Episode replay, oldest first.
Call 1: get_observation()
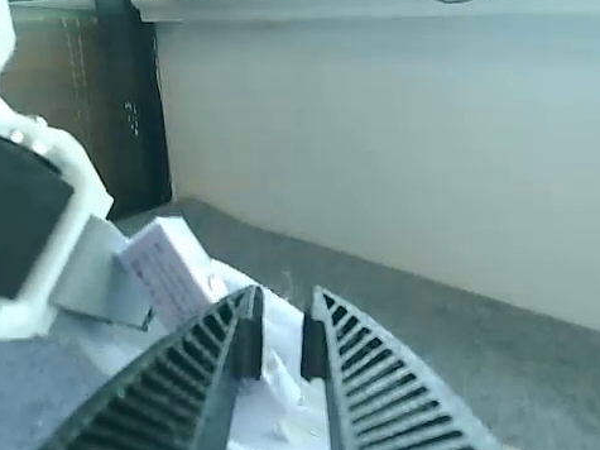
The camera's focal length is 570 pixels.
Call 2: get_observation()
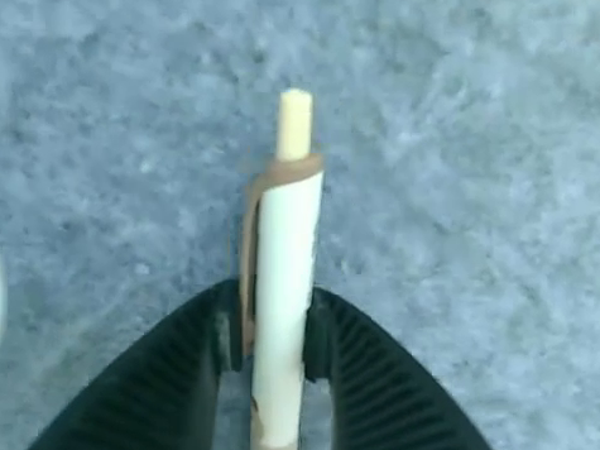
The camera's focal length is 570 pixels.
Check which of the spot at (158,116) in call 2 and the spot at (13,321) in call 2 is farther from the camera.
spot at (13,321) in call 2
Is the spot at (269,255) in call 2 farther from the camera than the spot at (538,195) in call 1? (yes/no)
no
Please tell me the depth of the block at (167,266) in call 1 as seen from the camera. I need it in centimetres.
14.9
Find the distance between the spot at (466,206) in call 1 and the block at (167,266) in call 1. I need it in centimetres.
37.0
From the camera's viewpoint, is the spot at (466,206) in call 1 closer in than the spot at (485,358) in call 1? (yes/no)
no
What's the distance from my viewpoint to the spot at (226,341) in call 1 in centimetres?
11.1
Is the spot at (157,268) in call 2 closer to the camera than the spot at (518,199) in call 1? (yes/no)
yes
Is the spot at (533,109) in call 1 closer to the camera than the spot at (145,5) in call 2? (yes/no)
no
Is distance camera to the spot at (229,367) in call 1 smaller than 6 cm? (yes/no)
no
